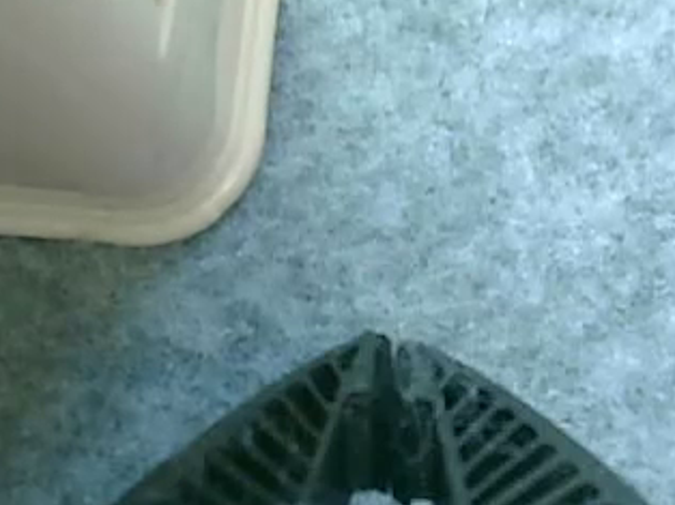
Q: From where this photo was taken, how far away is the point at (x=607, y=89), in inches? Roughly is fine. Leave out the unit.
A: 6
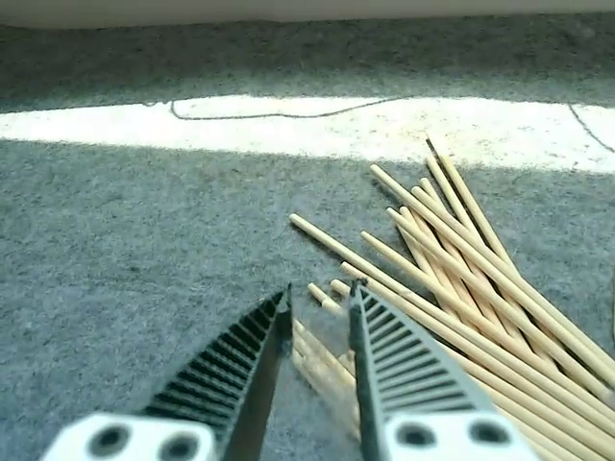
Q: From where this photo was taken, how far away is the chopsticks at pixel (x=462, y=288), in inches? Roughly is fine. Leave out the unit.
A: 9
